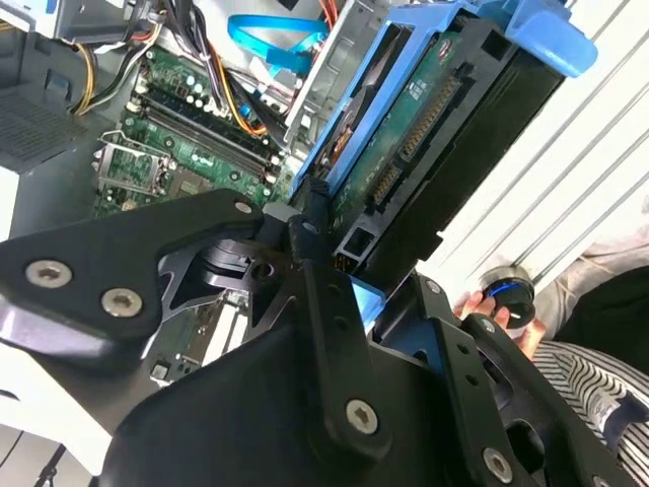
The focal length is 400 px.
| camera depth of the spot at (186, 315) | 46.9 cm |
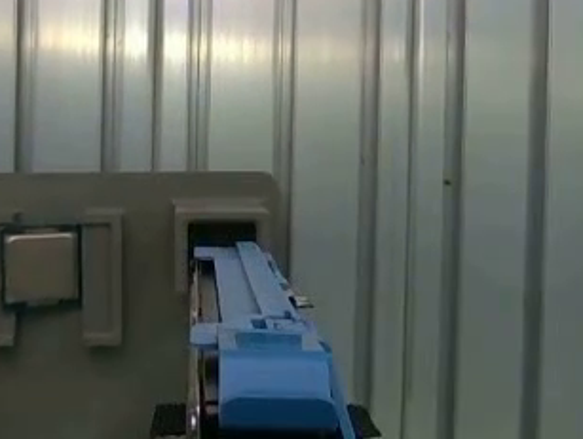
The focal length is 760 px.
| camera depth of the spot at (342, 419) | 12.5 cm |
